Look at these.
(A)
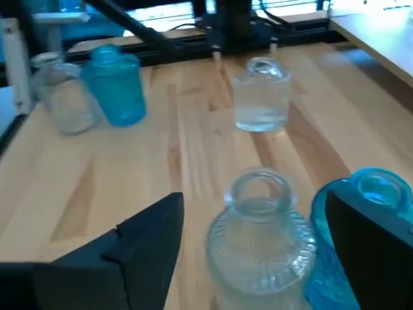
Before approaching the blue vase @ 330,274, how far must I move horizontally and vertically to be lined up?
47 millimetres to the right / 62 millimetres down.

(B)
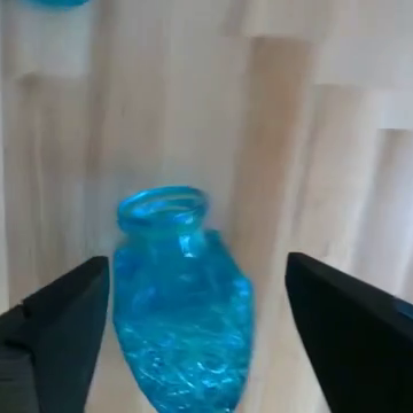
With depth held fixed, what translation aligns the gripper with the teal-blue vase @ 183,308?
2 millimetres to the left / 50 millimetres down.

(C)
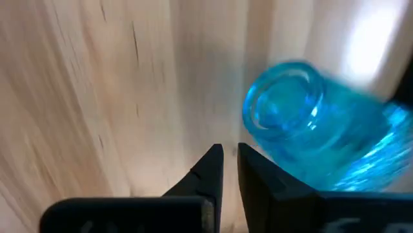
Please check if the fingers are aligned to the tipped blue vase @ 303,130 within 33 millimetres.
No.

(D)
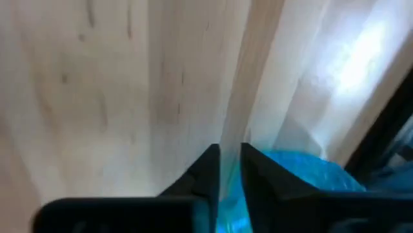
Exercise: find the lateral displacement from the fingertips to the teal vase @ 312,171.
60 millimetres to the right.

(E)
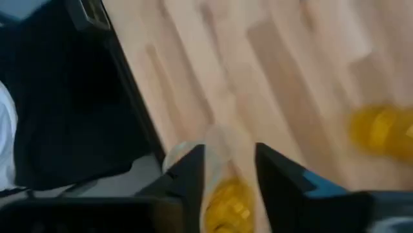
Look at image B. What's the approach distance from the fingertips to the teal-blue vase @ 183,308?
Approx. 50 millimetres.

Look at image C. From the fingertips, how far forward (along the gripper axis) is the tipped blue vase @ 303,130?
Approx. 51 millimetres.

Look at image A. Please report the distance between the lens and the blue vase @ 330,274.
Approx. 156 millimetres.

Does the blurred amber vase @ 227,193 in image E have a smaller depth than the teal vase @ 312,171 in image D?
No.

